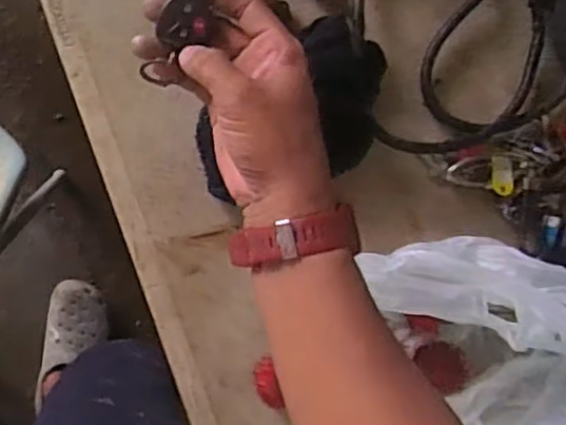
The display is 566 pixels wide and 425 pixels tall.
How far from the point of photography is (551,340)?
2.088 feet

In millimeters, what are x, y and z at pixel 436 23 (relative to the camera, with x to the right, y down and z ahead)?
(146, -190, 718)

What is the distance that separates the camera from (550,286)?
2.241 ft

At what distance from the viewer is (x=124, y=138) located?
638 millimetres

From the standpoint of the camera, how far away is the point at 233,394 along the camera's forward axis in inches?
25.87

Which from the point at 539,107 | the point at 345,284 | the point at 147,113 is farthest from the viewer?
the point at 539,107

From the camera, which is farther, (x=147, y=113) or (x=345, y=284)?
(x=147, y=113)

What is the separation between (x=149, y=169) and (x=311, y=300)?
10.72 inches

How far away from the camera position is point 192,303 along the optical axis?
652 millimetres

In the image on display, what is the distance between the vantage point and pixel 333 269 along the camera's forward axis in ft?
1.41

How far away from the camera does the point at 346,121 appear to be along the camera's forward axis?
690 millimetres

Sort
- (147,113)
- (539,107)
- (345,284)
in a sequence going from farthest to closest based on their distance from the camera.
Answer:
(539,107) → (147,113) → (345,284)

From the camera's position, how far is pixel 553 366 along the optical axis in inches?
27.57

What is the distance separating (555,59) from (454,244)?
0.21 metres

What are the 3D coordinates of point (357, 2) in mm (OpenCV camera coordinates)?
(68, -202, 675)

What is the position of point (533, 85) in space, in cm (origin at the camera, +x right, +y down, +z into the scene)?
(23.8, -12.9, 74.4)

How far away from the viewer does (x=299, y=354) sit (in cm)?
43.5

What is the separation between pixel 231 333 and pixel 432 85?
1.028 feet

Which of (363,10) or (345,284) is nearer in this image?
(345,284)

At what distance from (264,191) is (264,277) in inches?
2.16

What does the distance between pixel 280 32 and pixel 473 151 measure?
34.1cm

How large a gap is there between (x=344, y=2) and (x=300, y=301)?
14.00 inches
